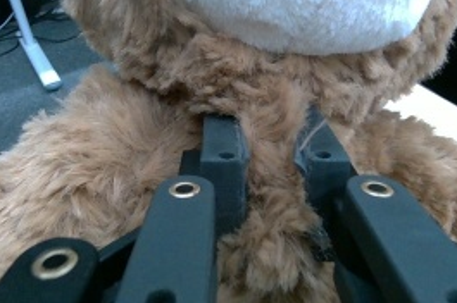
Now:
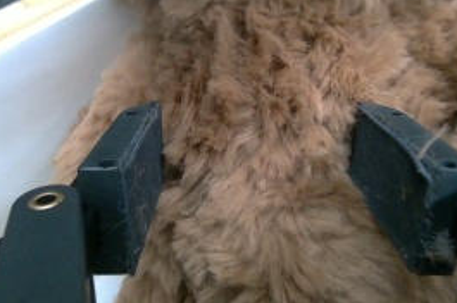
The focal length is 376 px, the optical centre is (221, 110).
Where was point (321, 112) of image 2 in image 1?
hidden
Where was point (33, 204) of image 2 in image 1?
on the gripper
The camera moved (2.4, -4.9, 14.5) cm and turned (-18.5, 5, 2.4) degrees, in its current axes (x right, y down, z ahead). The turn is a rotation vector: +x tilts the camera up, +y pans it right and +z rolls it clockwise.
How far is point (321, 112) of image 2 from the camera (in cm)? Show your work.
Same point in image 1: hidden, so can't triangulate
Depth ≈ 9.7 cm
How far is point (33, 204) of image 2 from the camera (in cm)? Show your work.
Same point in image 1: it moves with the camera, so can't triangulate
Depth ≈ 6.6 cm
